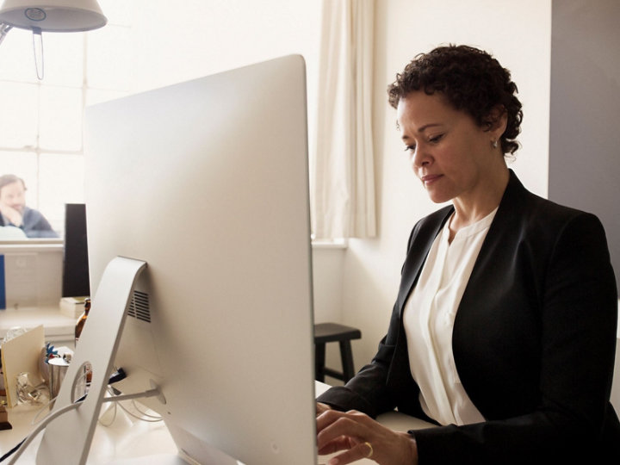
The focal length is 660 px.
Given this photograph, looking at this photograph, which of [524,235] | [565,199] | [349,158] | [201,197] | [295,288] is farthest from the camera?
[349,158]

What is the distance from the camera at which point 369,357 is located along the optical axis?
11.8 ft

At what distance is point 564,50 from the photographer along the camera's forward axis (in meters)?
2.47

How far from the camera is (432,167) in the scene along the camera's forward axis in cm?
136

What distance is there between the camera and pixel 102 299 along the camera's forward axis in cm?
90

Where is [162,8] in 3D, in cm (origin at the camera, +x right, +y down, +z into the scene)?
(-82, -124, 365)

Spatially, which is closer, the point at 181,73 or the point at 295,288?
the point at 295,288

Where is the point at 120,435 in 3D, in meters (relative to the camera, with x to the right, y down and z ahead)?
(-0.35, 0.38, 1.24)

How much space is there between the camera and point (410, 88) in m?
1.38

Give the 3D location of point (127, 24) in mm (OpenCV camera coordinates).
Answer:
(-1018, -1162, 3690)

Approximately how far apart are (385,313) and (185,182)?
2.79 meters

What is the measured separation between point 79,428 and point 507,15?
8.13ft

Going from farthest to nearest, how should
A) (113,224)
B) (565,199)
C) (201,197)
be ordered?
1. (565,199)
2. (113,224)
3. (201,197)

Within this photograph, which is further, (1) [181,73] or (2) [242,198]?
(1) [181,73]

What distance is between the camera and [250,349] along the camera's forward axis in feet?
2.31

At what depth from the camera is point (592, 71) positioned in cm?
236

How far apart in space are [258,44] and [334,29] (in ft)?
1.56

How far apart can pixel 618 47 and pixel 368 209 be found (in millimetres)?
1539

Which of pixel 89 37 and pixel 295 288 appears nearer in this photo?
pixel 295 288

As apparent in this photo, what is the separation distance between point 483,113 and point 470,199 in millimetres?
182

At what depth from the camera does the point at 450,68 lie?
134 cm

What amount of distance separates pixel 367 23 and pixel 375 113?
47 cm

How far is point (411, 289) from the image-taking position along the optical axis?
57.9 inches
